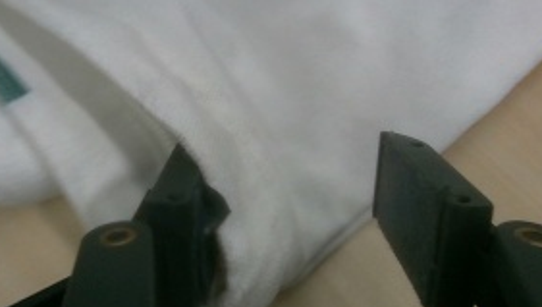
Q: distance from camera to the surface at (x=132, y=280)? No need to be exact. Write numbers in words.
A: fifty-eight millimetres
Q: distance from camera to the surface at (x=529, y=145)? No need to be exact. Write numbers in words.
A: one hundred sixty-four millimetres
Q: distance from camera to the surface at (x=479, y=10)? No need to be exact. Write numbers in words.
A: one hundred seventy-eight millimetres
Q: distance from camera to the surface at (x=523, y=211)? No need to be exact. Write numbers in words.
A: one hundred fifty-six millimetres
